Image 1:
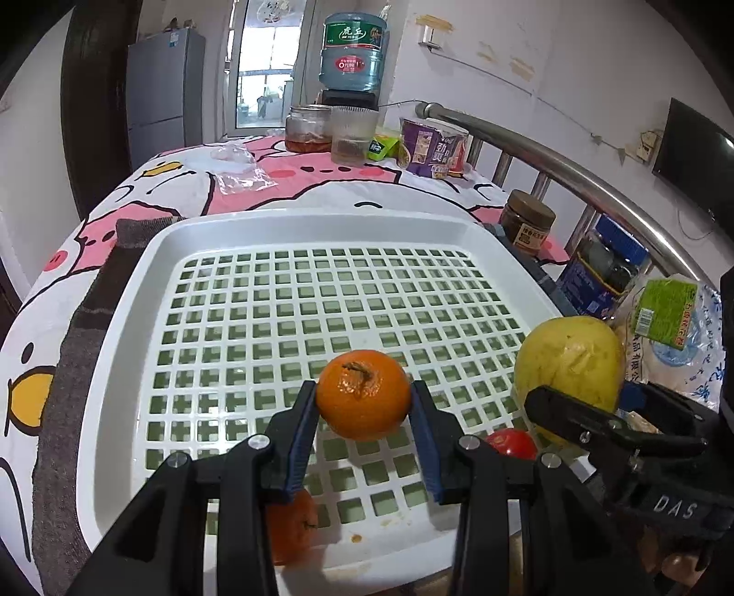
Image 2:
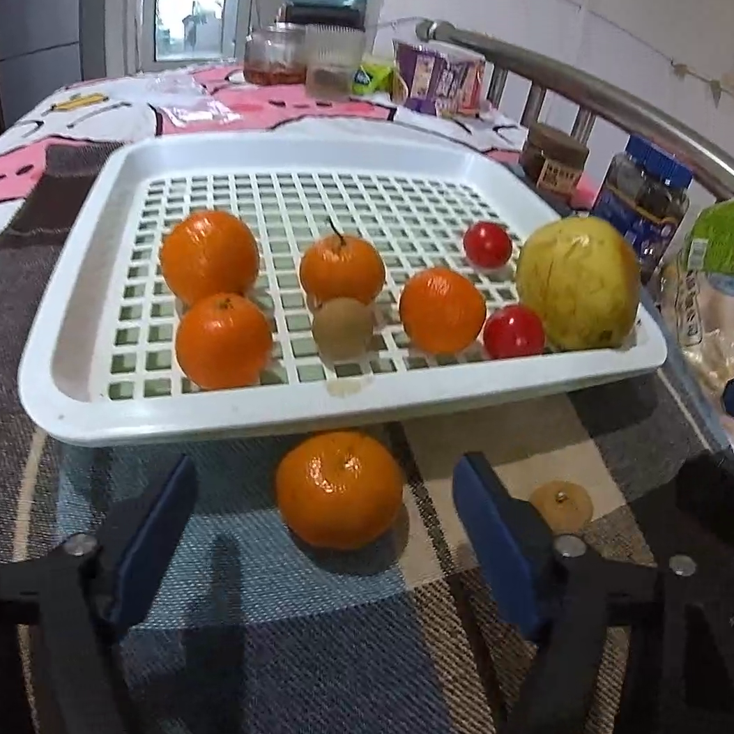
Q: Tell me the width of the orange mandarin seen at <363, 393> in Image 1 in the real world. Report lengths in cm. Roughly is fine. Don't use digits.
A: Four centimetres
